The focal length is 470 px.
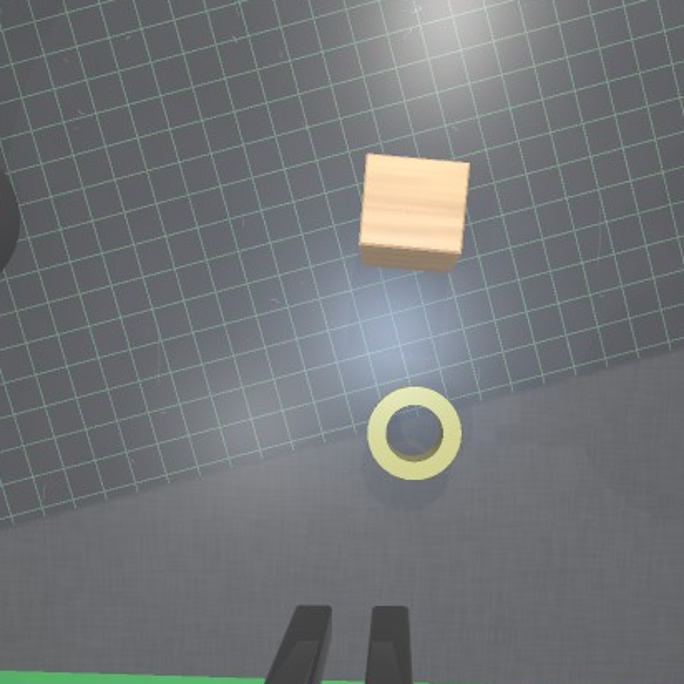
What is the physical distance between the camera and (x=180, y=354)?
28.8 cm

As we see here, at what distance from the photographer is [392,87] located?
285mm

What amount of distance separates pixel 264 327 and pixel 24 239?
0.486 ft

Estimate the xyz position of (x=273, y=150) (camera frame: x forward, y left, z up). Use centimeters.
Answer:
(29.0, 3.7, 10.9)

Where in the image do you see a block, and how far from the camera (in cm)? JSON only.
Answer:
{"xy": [412, 213], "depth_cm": 23.1}

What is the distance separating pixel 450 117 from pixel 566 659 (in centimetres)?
33.2

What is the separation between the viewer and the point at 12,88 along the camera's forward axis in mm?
307

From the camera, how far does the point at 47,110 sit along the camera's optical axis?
304mm

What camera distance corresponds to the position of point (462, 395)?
270mm

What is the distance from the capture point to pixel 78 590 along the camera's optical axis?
289 mm

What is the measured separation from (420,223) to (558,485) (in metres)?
0.173

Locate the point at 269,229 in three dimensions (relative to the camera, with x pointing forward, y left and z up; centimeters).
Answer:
(28.7, 4.0, 6.4)

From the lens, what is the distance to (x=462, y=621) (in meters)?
0.264

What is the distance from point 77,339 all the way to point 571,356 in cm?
29.2

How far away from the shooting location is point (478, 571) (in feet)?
0.869
